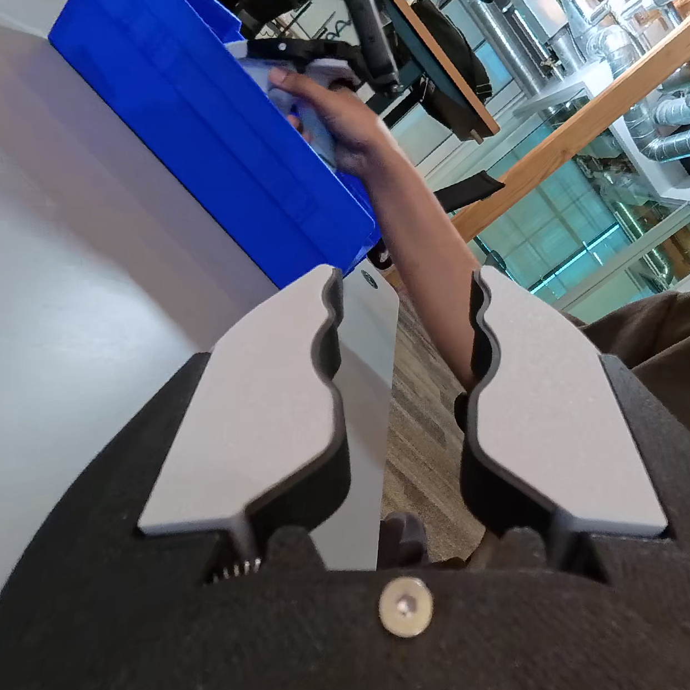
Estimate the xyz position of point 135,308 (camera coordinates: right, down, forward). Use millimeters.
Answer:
(-104, -21, 249)

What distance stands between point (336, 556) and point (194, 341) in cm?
13.8

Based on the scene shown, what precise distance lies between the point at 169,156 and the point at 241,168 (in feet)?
0.198

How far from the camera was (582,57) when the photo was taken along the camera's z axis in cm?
415.8

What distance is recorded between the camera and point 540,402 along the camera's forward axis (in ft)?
0.256

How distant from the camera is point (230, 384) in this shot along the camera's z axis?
90mm

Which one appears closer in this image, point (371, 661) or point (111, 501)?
point (371, 661)

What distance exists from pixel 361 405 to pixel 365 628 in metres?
0.321

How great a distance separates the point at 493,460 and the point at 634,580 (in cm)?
2.3

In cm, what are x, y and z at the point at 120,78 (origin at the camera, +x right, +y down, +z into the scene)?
(-16.8, -20.6, 35.4)

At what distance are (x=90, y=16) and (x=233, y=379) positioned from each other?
38.9cm

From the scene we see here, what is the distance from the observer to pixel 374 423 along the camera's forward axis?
0.368 m

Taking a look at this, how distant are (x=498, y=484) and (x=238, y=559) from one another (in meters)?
0.039

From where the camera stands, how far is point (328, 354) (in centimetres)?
10.0

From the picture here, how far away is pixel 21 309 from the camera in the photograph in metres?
0.201

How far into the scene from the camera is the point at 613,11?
124.25 inches

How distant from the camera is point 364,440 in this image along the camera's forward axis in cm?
34.0

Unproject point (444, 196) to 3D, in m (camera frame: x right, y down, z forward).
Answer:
(0.474, -0.702, 1.983)

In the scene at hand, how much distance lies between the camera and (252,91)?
0.329 meters
